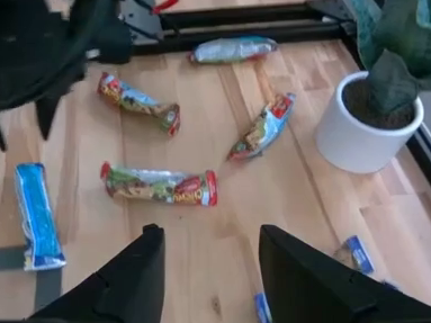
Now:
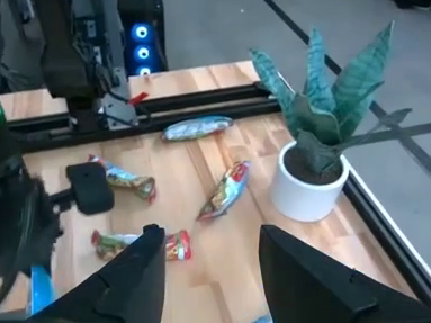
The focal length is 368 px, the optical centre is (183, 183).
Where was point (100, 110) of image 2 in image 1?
[119, 17]
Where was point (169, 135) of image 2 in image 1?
[199, 56]
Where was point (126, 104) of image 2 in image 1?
[150, 13]
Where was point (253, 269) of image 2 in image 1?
[290, 224]
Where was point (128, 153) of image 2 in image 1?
[149, 74]
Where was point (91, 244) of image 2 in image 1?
[100, 179]
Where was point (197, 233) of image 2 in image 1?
[226, 175]
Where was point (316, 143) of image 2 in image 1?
[401, 72]
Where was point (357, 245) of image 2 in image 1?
[416, 206]
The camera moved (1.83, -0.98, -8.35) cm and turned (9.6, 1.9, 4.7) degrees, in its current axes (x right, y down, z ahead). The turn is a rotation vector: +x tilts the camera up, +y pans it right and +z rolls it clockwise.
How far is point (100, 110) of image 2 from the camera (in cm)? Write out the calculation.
Match in image 1: (119, 17)
Lens distortion: small
Corrected for the turn = (119, 17) rotated by (-9.6, -1.9, -4.7) degrees = (100, 92)
Parallax in y = 92 − 110 = -18 px
Pixels from centre = 92 − 183 = -91 px
Depth = (focal length × move down − pixels from centre × move ahead) ÷ parallax = (368 × (-0.98) − (-91) × (-8.35)) ÷ (-18) = (-360.64 − 759.85) ÷ (-18) = -1120.49 ÷ (-18) = 62.2 cm
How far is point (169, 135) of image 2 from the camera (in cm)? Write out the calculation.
Match in image 1: (199, 56)
Lens distortion: small
Corrected for the turn = (199, 56) rotated by (-9.6, -1.9, -4.7) degrees = (179, 121)
Parallax in y = 121 − 135 = -14 px
Pixels from centre = 121 − 183 = -62 px
Depth = (focal length × move down − pixels from centre × move ahead) ÷ parallax = (368 × (-0.98) − (-62) × (-8.35)) ÷ (-14) = (-360.64 − 517.7) ÷ (-14) = -878.34 ÷ (-14) = 62.7 cm
